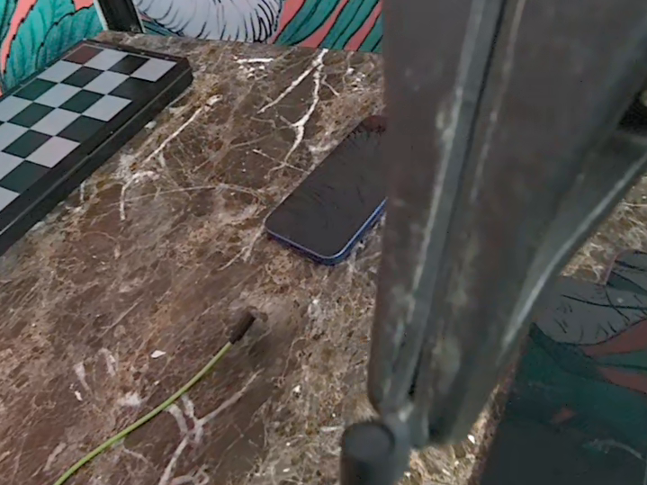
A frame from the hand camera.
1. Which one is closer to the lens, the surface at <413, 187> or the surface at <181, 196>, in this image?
the surface at <413, 187>
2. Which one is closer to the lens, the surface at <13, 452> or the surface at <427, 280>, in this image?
the surface at <427, 280>
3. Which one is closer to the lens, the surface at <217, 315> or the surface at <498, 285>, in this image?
the surface at <498, 285>
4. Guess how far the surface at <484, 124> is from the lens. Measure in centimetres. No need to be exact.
about 8 centimeters
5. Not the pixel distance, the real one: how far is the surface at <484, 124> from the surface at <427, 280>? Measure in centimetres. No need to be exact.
about 2 centimeters
